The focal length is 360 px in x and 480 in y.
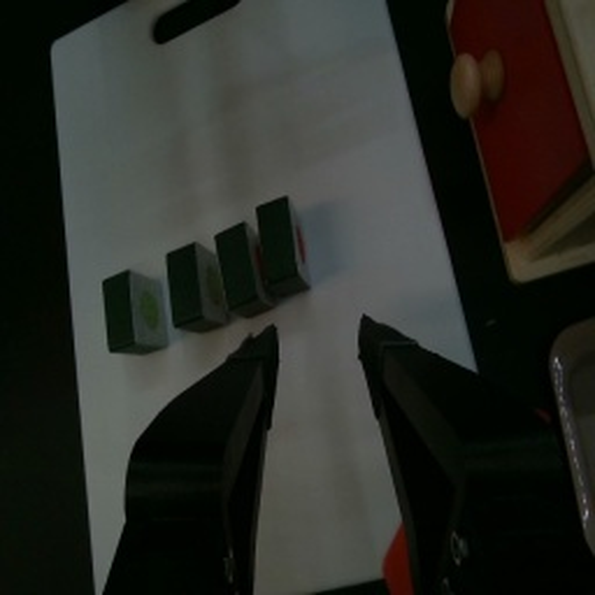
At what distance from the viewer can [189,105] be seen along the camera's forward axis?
0.271 m

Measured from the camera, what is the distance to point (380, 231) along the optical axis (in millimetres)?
229

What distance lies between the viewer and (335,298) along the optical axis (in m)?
0.230

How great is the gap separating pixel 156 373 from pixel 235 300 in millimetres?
84

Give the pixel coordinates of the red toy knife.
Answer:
(403, 568)

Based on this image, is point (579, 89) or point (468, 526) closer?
point (468, 526)

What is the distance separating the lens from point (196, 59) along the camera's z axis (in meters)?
0.274

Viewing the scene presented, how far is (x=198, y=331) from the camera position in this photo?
0.789 ft

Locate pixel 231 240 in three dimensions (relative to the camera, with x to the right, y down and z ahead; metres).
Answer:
(-0.040, -0.026, 0.213)

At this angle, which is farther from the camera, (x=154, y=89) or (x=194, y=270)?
(x=154, y=89)

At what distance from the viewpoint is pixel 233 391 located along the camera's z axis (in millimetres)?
94

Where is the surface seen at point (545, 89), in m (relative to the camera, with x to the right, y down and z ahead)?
(0.097, -0.062, 0.142)

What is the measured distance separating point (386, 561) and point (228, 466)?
162mm

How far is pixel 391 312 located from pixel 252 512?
14.2cm

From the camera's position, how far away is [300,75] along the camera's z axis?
25.3 centimetres

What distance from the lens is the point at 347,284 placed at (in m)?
0.230

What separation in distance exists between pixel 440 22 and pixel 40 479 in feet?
1.210

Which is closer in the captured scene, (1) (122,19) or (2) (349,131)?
(2) (349,131)

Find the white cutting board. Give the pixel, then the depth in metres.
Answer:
(280,117), 0.253 metres
